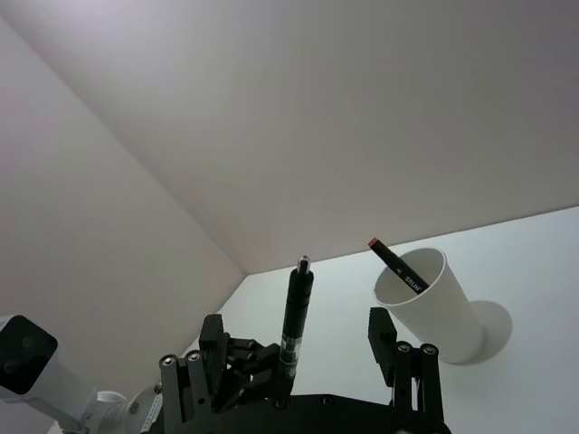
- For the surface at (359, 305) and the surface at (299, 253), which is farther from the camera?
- The surface at (299, 253) is further away.
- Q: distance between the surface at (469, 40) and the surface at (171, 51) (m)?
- The distance is about 0.500 meters.
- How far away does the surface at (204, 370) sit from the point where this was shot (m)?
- Roughly 0.137 meters from the viewpoint.
